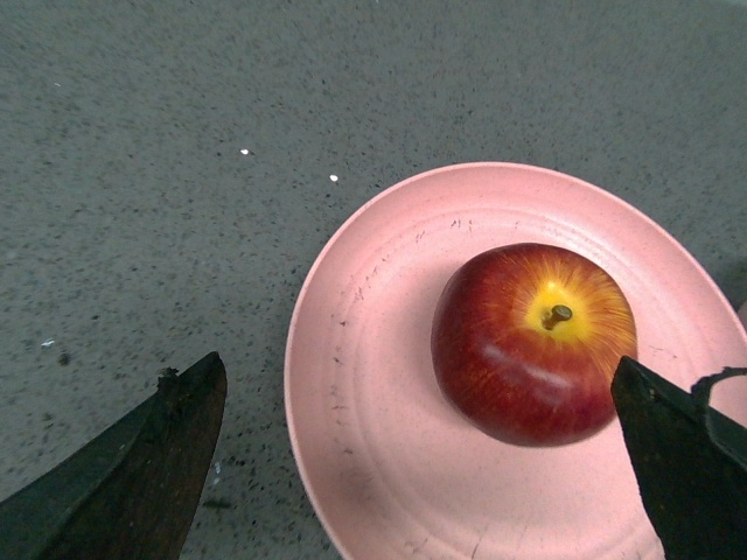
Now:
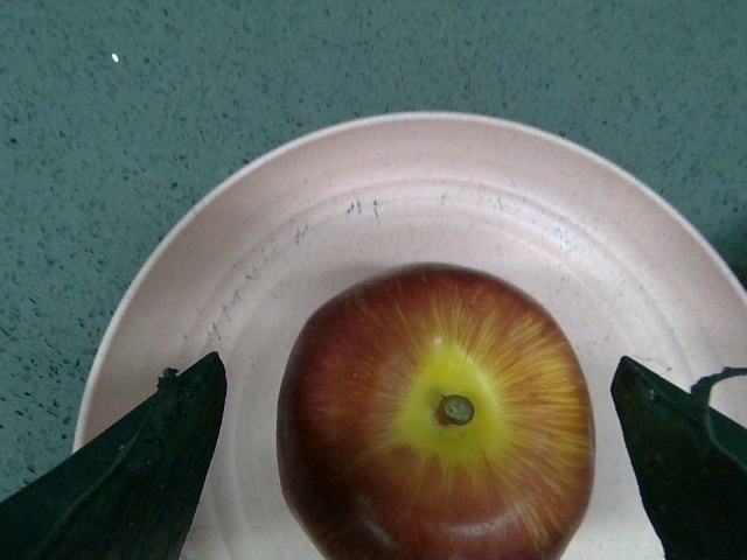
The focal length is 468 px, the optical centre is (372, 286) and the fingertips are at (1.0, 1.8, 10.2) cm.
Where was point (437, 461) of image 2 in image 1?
[552, 337]
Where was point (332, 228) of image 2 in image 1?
[440, 235]
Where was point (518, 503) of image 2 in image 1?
[600, 360]
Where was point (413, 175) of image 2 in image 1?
[497, 206]
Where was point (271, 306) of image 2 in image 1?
[397, 282]
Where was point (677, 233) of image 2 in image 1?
[680, 260]
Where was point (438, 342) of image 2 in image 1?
[548, 278]
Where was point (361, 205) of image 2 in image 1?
[460, 222]
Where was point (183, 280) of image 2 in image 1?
[347, 253]
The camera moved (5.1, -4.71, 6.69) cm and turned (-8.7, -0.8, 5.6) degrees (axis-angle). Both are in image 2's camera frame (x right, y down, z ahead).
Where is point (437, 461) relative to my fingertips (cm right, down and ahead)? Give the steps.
Same point in image 1: (552, 337)
Lens distortion: small
Corrected for the turn = (552, 337) rotated by (8.7, 0.8, -5.6) degrees = (560, 248)
Parallax in y = 248 - 461 = -213 px
Pixels from centre = 248 - 286 = -38 px
Depth = (focal length · move down - pixels from centre · move ahead) / parallax = (468 · (-4.71) - (-38) · 6.69) / (-213) = (-2204.28 - (-254.22)) / (-213) = -1950.06 / (-213) = 9.2 cm
Right of the camera = (x - centre x) · depth / focal length = (437 - 372) · 9.2 / 468 = 1.3 cm
Down from the camera = (y - centre y) · depth / focal length = (461 - 286) · 9.2 / 468 = 3.4 cm
Offset = (right, down, depth) - fingertips = (1.3, 3.4, 9.2) - (1.0, 1.8, 10.2) = (0.3, 1.6, -1.0) cm
Between the fingers? yes
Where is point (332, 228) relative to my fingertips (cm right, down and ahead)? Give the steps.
Same point in image 1: (440, 235)
Lens distortion: small
Corrected for the turn = (440, 235) rotated by (8.7, 0.8, -5.6) degrees = (440, 154)
Parallax in x = 440 - 332 = 108 px
Pixels from centre = 440 - 372 = 68 px
Depth = (focal length · move right - pixels from centre · move ahead) / parallax = (468 · 5.1 - 68 · 6.69) / 108 = (2386.8 - 454.92) / 108 = 1931.88 / 108 = 17.9 cm
Right of the camera = (x - centre x) · depth / focal length = (332 - 372) · 17.9 / 468 = -1.5 cm
Down from the camera = (y - centre y) · depth / focal length = (228 - 286) · 17.9 / 468 = -2.2 cm
Offset = (right, down, depth) - fingertips = (-1.5, -2.2, 17.9) - (1.0, 1.8, 10.2) = (-2.5, -4.0, 7.7) cm
Between the fingers? no
